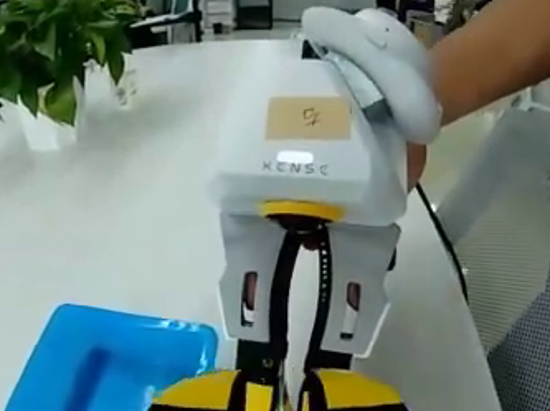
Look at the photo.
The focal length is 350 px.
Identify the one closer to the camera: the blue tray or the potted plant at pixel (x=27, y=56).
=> blue tray
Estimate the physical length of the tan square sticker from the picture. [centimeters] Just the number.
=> 2.4
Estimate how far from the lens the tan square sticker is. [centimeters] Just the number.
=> 10.1
